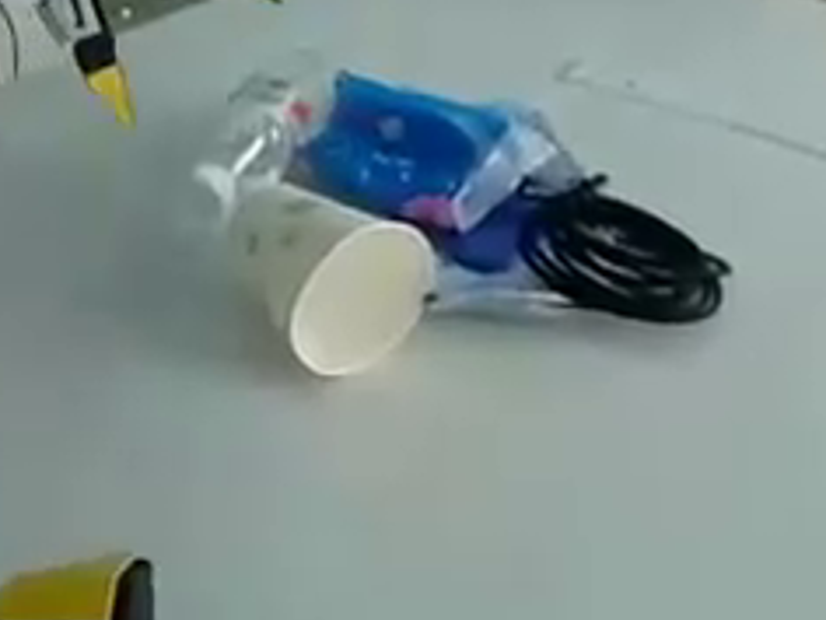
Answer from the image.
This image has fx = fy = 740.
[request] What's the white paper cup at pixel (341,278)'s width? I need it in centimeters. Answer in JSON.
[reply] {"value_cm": 6.6}
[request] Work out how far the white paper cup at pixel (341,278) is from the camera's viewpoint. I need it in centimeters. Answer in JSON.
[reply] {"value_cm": 30.4}
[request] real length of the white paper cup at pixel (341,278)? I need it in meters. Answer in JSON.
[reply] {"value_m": 0.092}
